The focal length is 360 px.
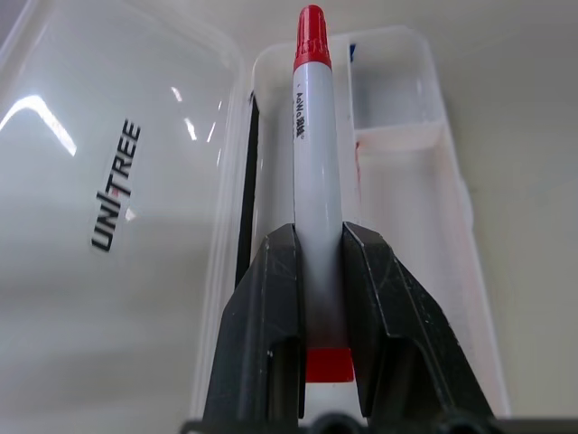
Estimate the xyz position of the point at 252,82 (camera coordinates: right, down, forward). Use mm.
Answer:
(-18, -70, 185)

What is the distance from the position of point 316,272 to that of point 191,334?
0.072m

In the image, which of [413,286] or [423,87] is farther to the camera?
[423,87]

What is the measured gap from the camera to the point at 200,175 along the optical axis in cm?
16.0

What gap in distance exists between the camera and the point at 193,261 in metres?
0.144

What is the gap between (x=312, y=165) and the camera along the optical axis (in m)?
0.099

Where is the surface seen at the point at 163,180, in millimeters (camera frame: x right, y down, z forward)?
(-50, -15, 145)

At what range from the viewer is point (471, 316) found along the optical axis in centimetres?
12.6

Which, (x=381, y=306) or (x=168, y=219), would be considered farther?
(x=168, y=219)

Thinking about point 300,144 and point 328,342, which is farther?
point 300,144

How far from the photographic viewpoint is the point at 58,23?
13.2 cm

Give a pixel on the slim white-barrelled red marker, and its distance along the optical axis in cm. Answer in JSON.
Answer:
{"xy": [312, 180], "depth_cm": 9.7}

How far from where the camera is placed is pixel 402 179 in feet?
0.511

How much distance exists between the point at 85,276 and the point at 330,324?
0.269 feet

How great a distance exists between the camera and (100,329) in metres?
0.113

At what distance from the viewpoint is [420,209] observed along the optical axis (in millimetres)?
148

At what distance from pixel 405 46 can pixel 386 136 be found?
6.3cm

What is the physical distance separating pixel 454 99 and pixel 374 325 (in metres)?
0.144
